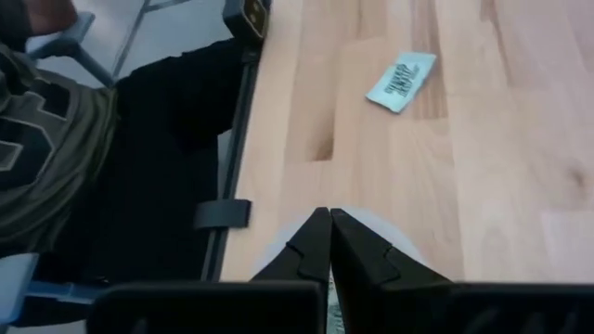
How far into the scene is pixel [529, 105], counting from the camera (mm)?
Close to 220 mm.
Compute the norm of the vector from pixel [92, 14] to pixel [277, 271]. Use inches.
roughly 35.9 in
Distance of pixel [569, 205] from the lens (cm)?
Roughly 18.9 cm.
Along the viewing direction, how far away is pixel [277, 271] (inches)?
The depth is 2.4 in.
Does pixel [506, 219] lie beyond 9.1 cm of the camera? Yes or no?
yes
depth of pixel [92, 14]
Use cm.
The camera is 72.1 cm from pixel [92, 14].
